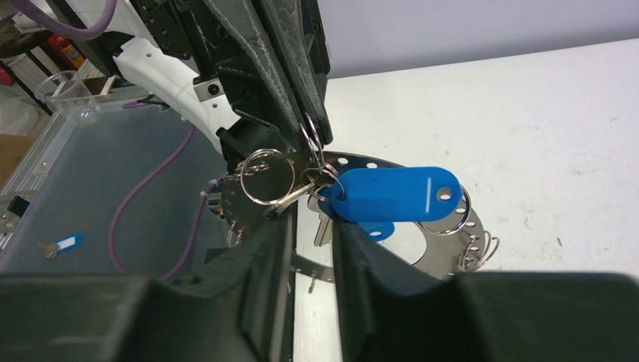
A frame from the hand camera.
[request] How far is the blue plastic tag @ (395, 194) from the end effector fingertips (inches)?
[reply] 1.7 inches
